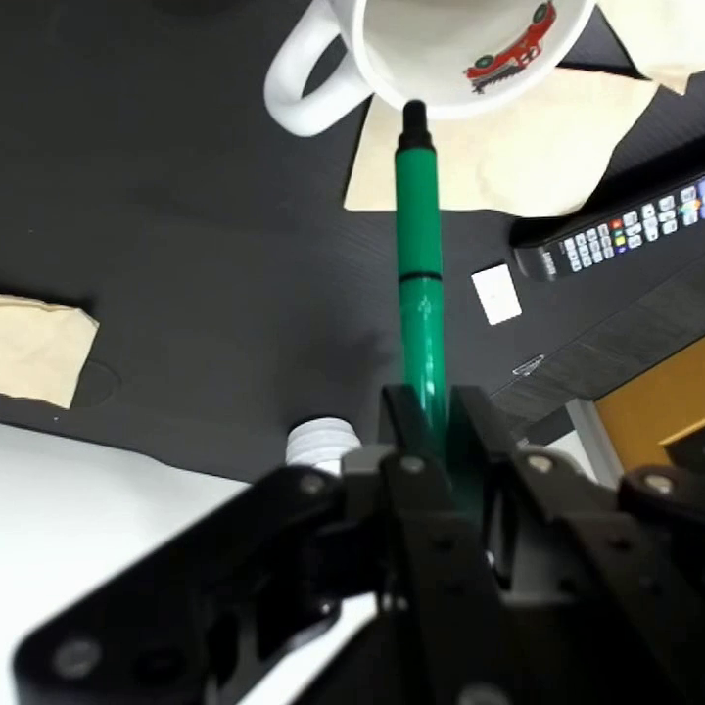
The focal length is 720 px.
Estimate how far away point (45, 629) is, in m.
0.089
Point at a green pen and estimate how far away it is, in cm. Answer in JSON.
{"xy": [418, 226], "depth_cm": 17.4}
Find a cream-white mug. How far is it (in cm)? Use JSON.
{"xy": [457, 55], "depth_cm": 31.0}
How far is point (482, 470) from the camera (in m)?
0.138
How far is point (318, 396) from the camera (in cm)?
64.8
